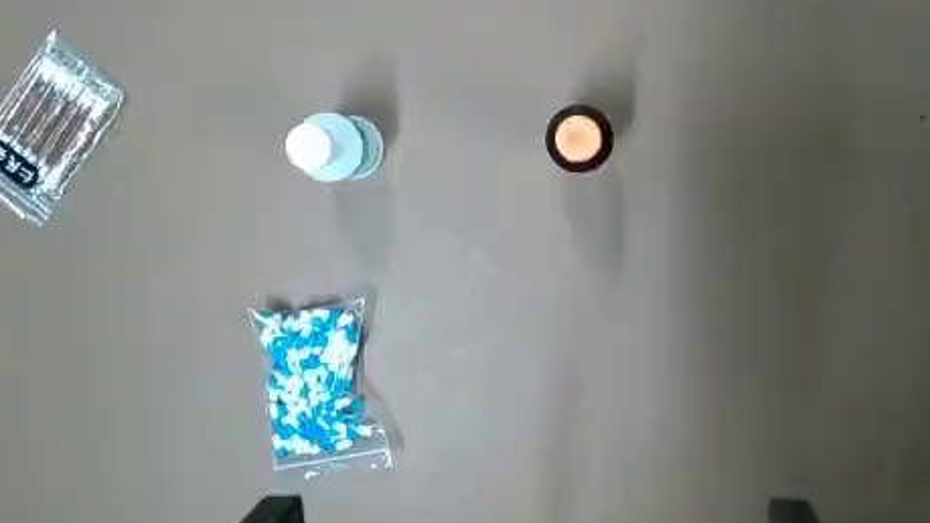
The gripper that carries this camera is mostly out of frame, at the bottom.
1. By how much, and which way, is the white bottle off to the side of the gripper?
left 15.9 centimeters
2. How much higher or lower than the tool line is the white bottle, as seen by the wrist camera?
up 7.7 centimeters
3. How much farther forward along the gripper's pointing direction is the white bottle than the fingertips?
approximately 36.0 centimeters
